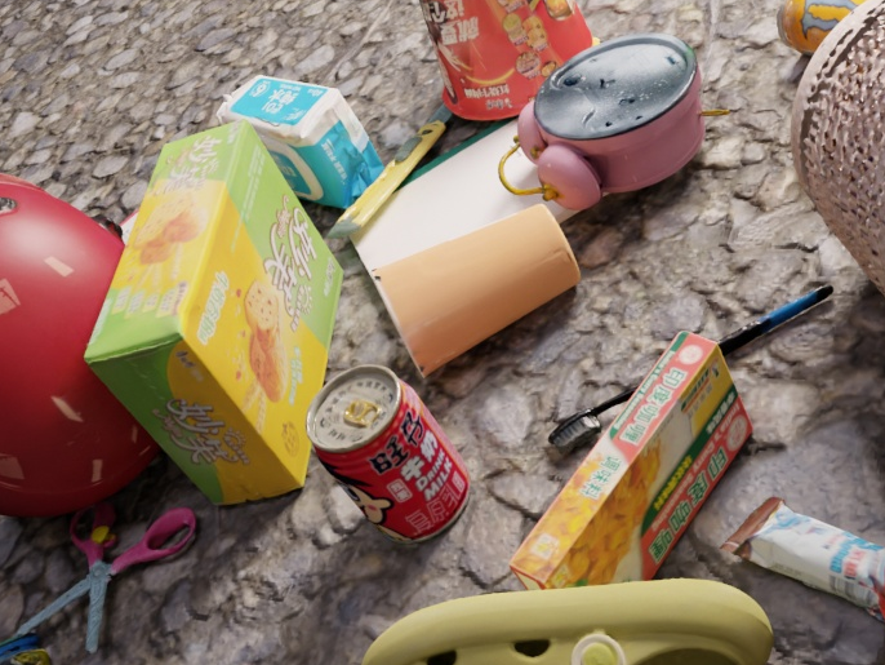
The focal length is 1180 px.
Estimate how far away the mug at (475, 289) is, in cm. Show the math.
Opposite edges: (394, 326), (565, 238)
True size parallel to the image plane ≈ 12.6 cm
Size in the image = √((565 − 394)² + (326 − 238)²) = 192 px
Depth = focal length × true size ÷ size in the image = 1180 × 12.6 ÷ 192 = 77.4 cm
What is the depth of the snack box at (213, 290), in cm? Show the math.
Opposite edges: (247, 124), (187, 472)
True size parallel to the image plane ≈ 23.6 cm
Size in the image = √((247 − 187)² + (472 − 124)²) = 353 px
Depth = focal length × true size ÷ size in the image = 1180 × 23.6 ÷ 353 = 78.9 cm
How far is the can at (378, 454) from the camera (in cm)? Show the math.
Opposite edges: (333, 378), (443, 532)
True size parallel to the image plane ≈ 10.9 cm
Size in the image = √((443 − 333)² + (532 − 378)²) = 189 px
Depth = focal length × true size ÷ size in the image = 1180 × 10.9 ÷ 189 = 68.1 cm
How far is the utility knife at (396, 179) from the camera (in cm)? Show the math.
Opposite edges: (449, 110), (337, 239)
True size parallel to the image plane ≈ 13.8 cm
Size in the image = √((449 − 337)² + (239 − 110)²) = 171 px
Depth = focal length × true size ÷ size in the image = 1180 × 13.8 ÷ 171 = 95.2 cm
